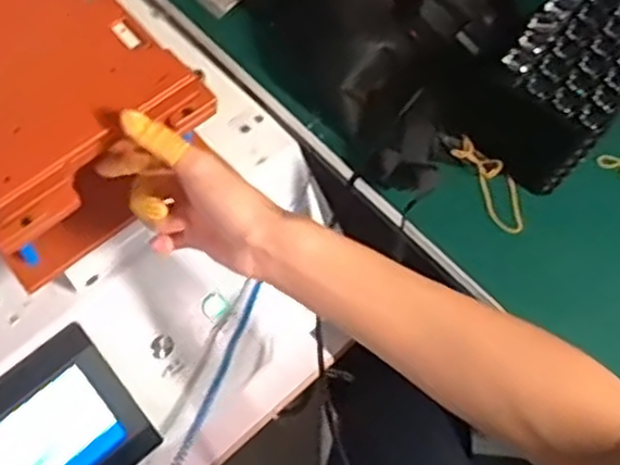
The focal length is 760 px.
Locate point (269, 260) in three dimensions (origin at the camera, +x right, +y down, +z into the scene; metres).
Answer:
(-0.027, 0.018, 0.497)

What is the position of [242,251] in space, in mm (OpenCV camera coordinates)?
(-45, 12, 500)

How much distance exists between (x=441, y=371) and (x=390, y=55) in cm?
30.4

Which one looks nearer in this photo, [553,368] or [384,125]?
[553,368]

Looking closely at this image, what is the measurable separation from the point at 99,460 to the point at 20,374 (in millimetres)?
107

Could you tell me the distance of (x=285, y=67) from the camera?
2.339 feet

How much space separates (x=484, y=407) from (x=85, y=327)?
0.332 metres

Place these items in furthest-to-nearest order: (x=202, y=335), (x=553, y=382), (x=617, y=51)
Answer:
(x=202, y=335), (x=617, y=51), (x=553, y=382)

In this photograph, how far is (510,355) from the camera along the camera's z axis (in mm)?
478

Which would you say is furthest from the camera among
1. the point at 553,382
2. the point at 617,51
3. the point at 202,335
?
the point at 202,335

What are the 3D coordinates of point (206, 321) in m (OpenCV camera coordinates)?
(-0.095, 0.080, 0.695)

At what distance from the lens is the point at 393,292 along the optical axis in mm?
482

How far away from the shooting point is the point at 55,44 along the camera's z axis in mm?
528

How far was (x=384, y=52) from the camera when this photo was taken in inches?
25.87

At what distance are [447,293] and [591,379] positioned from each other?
9.5 centimetres

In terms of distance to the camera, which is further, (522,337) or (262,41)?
(262,41)

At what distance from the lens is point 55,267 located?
0.591 meters

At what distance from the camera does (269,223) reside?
19.46 inches

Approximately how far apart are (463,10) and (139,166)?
0.323 metres

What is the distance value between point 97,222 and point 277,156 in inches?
7.31

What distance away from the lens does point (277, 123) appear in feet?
2.340

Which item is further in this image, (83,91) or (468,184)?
(468,184)

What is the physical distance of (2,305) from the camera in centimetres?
61.7
